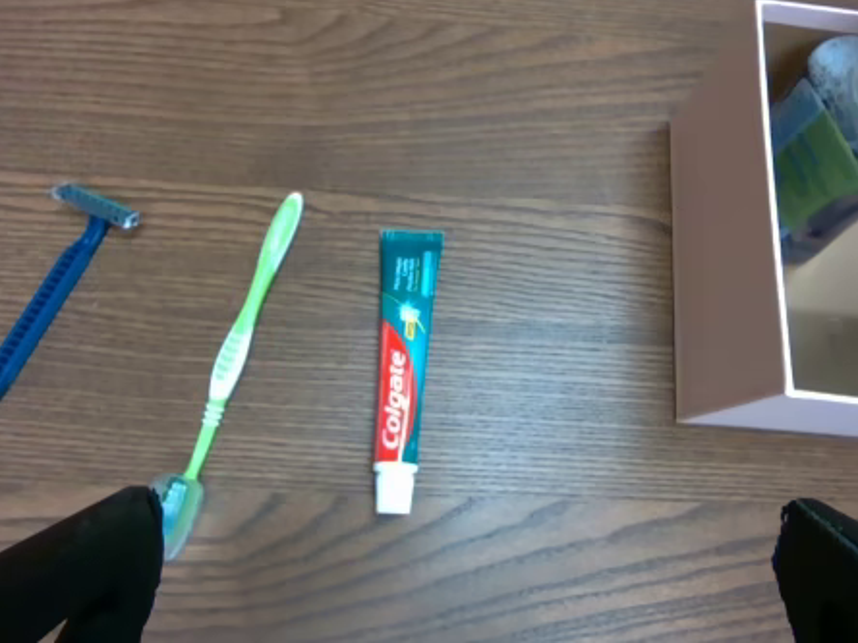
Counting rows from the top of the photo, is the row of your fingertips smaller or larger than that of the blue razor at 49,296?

Larger.

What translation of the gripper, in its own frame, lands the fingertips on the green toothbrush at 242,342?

Left 4.5 inches, down 3.4 inches, forward 7.9 inches.

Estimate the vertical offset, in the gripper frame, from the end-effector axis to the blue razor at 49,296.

Down 2.6 inches.

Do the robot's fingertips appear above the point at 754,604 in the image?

Yes.

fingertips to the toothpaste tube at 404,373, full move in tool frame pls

Left 1.3 inches, down 3.8 inches, forward 7.4 inches.

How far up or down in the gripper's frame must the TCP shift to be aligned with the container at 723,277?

Down 1.9 inches.

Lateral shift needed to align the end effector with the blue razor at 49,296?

Left 8.4 inches.

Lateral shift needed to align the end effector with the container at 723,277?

Right 4.6 inches.

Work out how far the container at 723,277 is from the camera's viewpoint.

11.5 inches.

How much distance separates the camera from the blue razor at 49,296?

12.4 inches.

